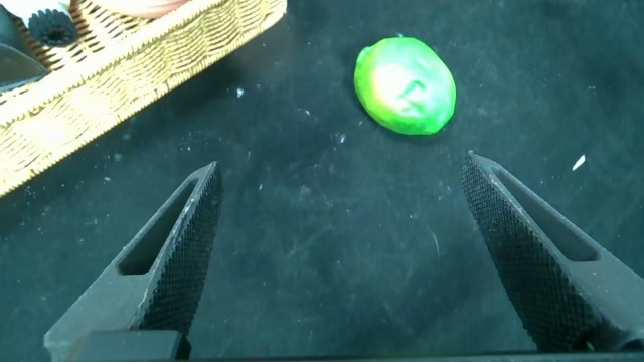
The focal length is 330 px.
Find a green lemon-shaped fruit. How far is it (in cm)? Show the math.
Location: (405, 85)
Edge pixels: (354, 85), (455, 85)
Apparent size = 455 - 354 = 101 px
True size ≈ 7.5 cm
Depth = focal length × true size / apparent size = 330 × 7.5 / 101 = 24.5 cm
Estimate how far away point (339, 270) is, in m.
0.248
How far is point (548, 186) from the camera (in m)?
0.299
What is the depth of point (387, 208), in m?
0.266
